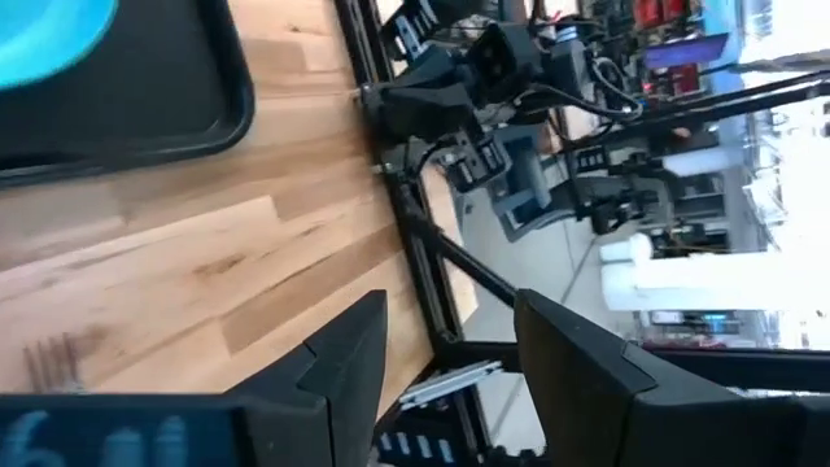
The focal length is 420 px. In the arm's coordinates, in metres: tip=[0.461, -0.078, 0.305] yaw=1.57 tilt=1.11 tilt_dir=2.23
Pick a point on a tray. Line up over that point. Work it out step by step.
Tray: at (148, 105)
Spot straight below the gripper: (30, 327)
Error right in the picture: about 0.045 m
Error up in the picture: about 0.184 m
Picture right, in the arm's axes = (cos(yaw), sin(yaw)) = (cos(1.57), sin(1.57)) = (0.001, 1.000)
Picture up, in the arm's axes = (-sin(yaw), cos(yaw)) = (-1.000, 0.001)
Move = error right * picture right + error up * picture up = 0.045 * (0.001, 1.000) + 0.184 * (-1.000, 0.001) = (-0.184, 0.045) m
Goal = tip + move = (0.461, -0.078) + (-0.184, 0.045) = (0.277, -0.033) m
Distance to move = sqrt((-0.184)^2 + 0.045^2) = 0.189 m
Already lined up (within 0.02 m)? 0.189 >= 0.02, so no
